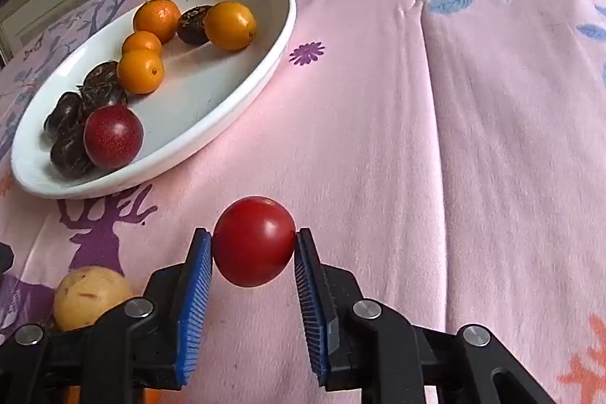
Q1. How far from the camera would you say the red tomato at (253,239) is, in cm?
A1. approximately 11.4 centimeters

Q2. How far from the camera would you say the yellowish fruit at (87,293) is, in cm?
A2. approximately 14.4 centimeters

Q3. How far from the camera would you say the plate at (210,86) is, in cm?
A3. approximately 25.4 centimeters

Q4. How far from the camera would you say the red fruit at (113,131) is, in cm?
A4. approximately 20.5 centimeters

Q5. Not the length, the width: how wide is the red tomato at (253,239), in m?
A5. approximately 0.027 meters

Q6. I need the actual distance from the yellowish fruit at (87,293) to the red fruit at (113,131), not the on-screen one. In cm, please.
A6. approximately 9.6 centimeters

